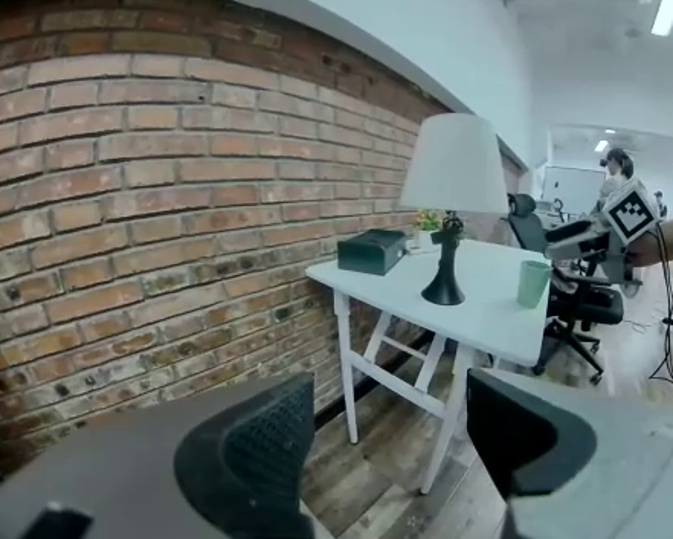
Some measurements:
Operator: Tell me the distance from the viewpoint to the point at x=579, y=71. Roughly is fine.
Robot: 132 cm
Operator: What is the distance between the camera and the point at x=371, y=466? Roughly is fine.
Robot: 76 cm
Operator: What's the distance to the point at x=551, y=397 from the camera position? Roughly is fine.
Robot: 4 cm
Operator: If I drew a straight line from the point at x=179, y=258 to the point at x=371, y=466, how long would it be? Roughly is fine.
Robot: 96 cm
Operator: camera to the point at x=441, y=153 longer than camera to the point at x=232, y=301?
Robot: no
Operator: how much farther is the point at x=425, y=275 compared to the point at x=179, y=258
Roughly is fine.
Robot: 8 cm
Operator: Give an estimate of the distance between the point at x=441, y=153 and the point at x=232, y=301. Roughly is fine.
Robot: 61 cm
